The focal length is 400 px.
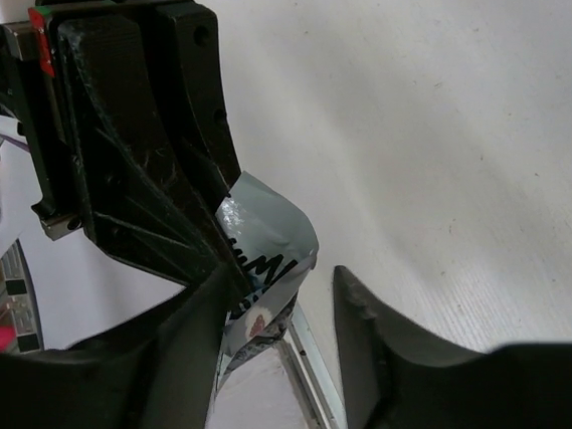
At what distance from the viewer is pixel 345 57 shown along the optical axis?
1.161ft

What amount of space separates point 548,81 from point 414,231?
0.136m

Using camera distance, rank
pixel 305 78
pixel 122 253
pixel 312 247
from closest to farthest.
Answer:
pixel 312 247, pixel 122 253, pixel 305 78

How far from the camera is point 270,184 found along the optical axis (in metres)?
0.400

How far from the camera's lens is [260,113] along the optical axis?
411 mm

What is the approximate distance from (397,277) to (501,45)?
7.36 inches

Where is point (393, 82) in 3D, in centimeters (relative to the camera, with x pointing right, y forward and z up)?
(8.9, 32.5, 10.8)

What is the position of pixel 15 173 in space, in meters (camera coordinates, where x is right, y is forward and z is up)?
(-0.533, 0.788, 0.081)

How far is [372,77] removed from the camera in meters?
0.337

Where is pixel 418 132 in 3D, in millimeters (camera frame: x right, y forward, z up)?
(105, 311, 65)

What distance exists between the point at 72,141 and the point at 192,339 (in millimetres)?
96

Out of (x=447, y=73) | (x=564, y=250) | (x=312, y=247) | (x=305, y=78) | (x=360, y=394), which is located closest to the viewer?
(x=360, y=394)

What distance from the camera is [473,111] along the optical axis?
0.287m

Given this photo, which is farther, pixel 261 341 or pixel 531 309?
pixel 531 309

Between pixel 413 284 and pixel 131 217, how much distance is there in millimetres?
223

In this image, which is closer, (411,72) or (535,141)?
(535,141)

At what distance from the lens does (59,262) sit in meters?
0.674

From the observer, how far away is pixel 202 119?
162mm

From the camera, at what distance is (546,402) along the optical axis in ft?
0.099

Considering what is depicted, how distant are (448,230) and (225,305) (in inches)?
8.32

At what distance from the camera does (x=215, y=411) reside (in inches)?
17.13

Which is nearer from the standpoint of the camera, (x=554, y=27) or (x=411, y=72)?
(x=554, y=27)
